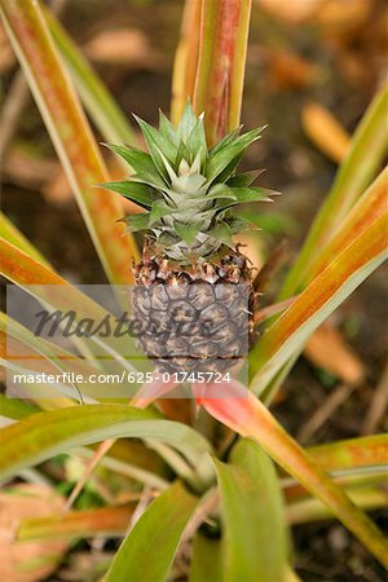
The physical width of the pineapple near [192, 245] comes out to 8.4 centimetres.
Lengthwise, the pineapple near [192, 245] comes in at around 20.8 centimetres.
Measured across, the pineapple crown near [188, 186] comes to 12.2 centimetres.
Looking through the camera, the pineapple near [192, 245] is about 89.1 centimetres away.
